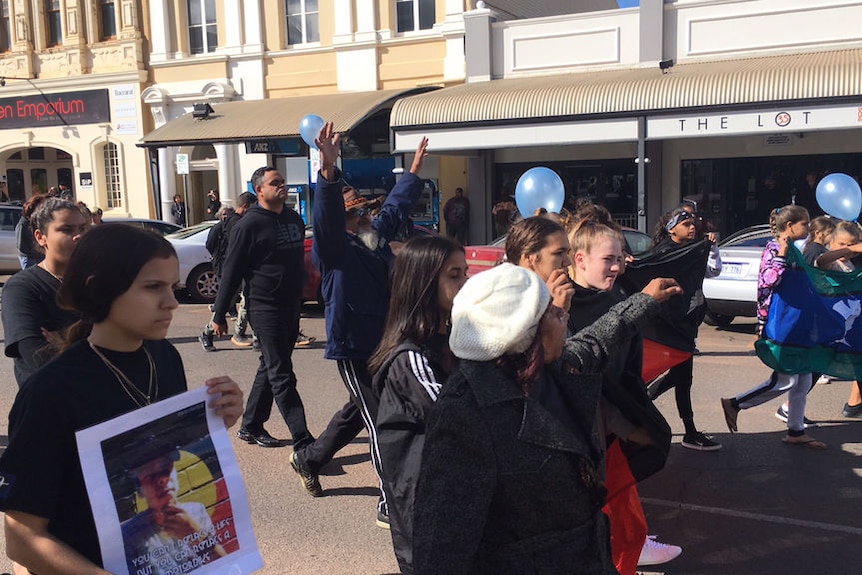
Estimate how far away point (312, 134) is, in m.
7.883
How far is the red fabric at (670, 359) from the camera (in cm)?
502.0
